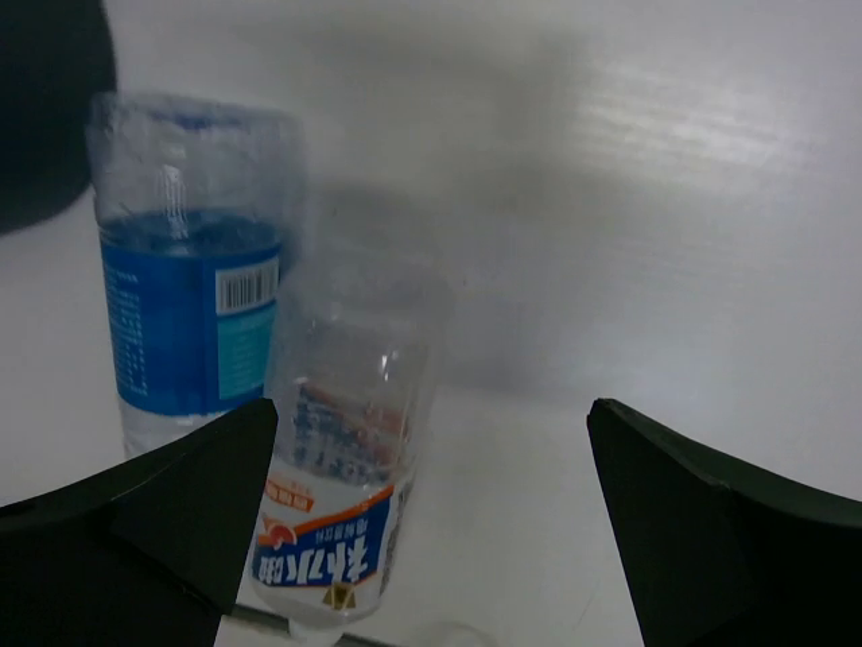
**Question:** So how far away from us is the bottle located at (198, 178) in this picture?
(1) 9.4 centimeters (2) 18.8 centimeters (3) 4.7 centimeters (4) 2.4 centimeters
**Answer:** (2)

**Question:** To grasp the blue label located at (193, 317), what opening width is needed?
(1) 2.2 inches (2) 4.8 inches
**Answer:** (1)

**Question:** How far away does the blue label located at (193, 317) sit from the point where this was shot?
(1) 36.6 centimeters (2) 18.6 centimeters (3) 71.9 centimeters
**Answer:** (2)

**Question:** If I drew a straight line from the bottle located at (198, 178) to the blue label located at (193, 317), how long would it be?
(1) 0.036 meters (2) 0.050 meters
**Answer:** (2)

